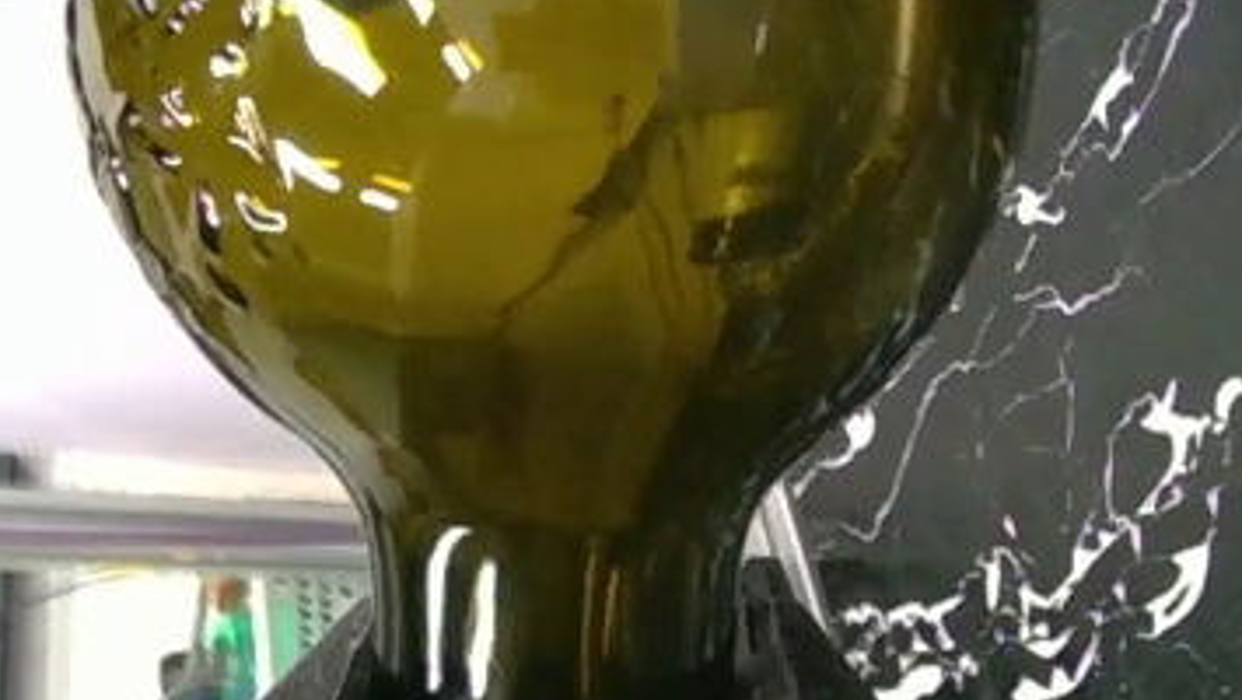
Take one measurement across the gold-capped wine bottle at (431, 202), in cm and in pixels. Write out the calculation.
Actual span ≈ 6.2 cm
Endpoints: (110, 202), (991, 202)
Span in the image = 991 − 110 = 881 px
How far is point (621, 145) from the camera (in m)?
0.092
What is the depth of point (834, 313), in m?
0.102
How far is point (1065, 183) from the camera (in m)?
0.400
